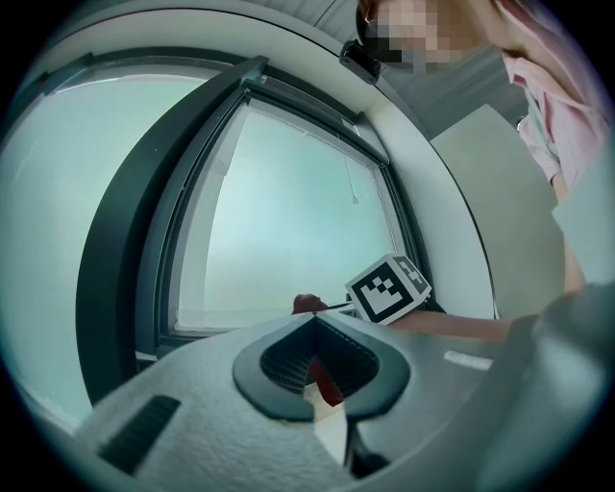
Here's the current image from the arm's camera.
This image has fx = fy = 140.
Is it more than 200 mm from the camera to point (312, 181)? yes
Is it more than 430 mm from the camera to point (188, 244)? no
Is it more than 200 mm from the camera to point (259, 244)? yes
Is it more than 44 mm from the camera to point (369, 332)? yes
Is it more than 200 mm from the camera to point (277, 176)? yes
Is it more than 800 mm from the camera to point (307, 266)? no
